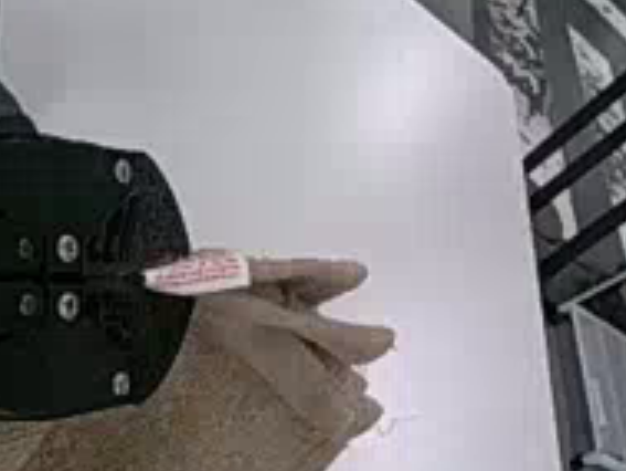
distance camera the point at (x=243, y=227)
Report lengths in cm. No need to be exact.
42
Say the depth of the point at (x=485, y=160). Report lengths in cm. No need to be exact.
64
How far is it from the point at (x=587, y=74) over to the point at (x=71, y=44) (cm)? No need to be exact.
414
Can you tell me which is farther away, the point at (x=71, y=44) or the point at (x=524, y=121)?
point at (x=524, y=121)
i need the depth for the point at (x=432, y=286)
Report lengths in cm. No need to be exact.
49
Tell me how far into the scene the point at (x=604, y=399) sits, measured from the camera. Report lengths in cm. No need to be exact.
196
